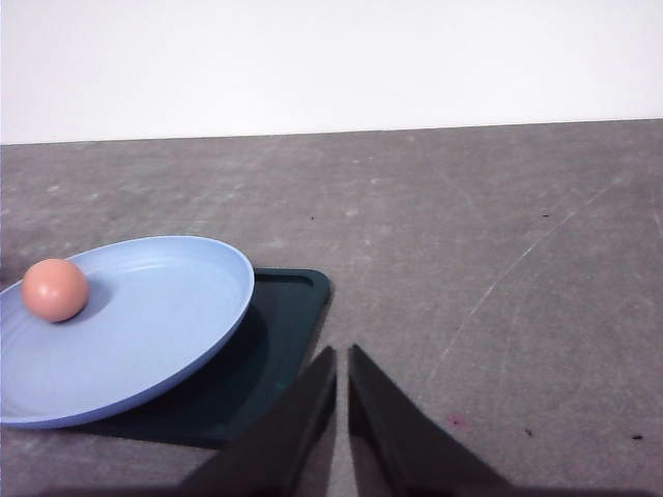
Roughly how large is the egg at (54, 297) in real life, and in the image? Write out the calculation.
Real size ≈ 4.5 cm
Endpoints: (54, 259), (54, 322)
Apparent size = 322 - 259 = 63 px
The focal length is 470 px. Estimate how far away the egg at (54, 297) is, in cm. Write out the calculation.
Distance from the camera = focal length * real size / apparent size = 470 * 4.5 / 63 = 33.6 cm
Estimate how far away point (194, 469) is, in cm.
24.4
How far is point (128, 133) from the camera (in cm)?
76.0
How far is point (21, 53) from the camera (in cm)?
71.5
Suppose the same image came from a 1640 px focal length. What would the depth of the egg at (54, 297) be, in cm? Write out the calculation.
Distance from the camera = focal length * real size / apparent size = 1640 * 4.5 / 63 = 117.1 cm
